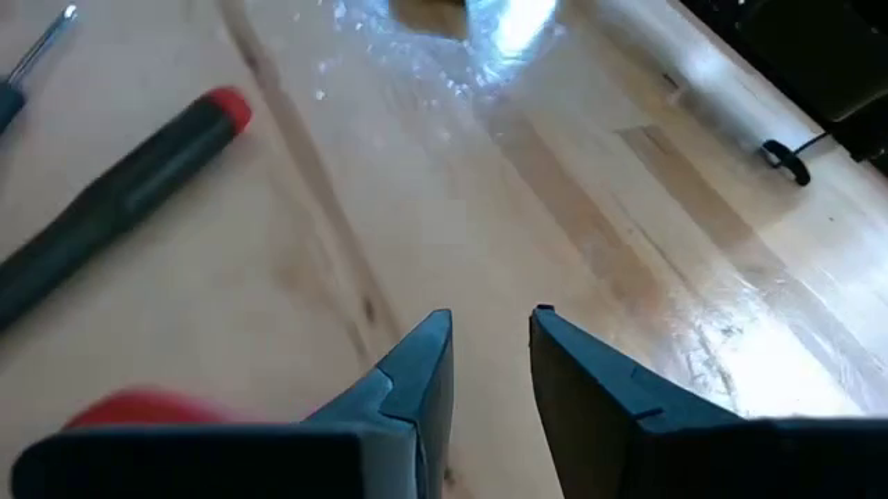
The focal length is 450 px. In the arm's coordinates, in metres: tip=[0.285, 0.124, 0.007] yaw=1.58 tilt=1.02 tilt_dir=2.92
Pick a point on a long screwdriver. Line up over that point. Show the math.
Long screwdriver: pixel (118, 196)
Spot straight below the gripper: (457, 362)
Error right in the picture ≈ -0.092 m
Error up in the picture ≈ 0.024 m
Picture right, in the arm's axes = (cos(yaw), sin(yaw)) = (cos(1.58), sin(1.58)) = (-0.009, 1.000)
Picture up, in the arm's axes = (-sin(yaw), cos(yaw)) = (-1.000, -0.009)
Move = error right × picture right + error up × picture up = -0.092 × (-0.009, 1.000) + 0.024 × (-1.000, -0.009) = (-0.023, -0.092) m
Goal = tip + move = (0.285, 0.124) + (-0.023, -0.092) = (0.262, 0.032) m
Length of the move = √((-0.023)² + (-0.092)²) = 0.095 m
Lined up before moving (within 0.02 m)? 0.095 ≥ 0.02, so no
